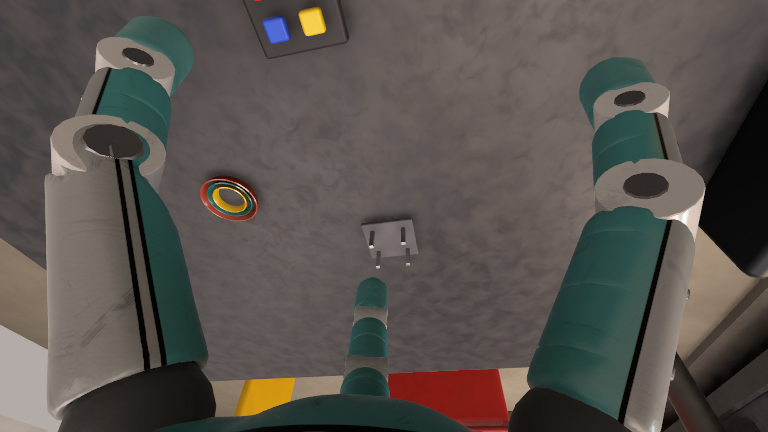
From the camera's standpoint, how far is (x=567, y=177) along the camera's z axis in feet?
1.810

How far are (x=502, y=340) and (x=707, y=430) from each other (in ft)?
6.320

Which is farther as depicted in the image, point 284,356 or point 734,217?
point 284,356

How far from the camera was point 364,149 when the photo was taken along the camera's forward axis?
52.9 centimetres

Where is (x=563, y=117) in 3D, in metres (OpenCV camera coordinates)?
(0.263, -0.144, 0.481)

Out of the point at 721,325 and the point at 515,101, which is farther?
the point at 721,325

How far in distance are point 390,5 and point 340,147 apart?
211mm

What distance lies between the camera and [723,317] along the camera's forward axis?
2.560m

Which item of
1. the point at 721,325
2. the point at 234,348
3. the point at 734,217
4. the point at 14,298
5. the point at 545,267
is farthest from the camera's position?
the point at 14,298

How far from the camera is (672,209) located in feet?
0.198

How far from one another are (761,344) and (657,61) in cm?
372.4

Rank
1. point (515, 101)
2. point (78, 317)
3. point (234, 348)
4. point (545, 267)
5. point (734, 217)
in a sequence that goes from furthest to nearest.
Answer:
point (234, 348), point (545, 267), point (734, 217), point (515, 101), point (78, 317)

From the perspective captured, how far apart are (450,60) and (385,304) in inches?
14.63

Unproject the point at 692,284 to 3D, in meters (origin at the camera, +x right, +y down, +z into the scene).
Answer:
(2.158, 0.479, 2.296)

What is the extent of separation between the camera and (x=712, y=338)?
2670 mm

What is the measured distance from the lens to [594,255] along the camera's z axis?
0.201 ft

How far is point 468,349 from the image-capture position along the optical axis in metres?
0.981

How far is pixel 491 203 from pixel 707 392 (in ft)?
14.864

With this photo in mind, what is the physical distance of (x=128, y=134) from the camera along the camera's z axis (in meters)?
0.067

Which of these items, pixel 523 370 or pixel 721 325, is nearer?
pixel 721 325

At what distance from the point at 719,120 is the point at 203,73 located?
0.739m

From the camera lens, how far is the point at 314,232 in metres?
0.664

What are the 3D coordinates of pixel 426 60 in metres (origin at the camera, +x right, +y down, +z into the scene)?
(0.056, -0.206, 0.434)
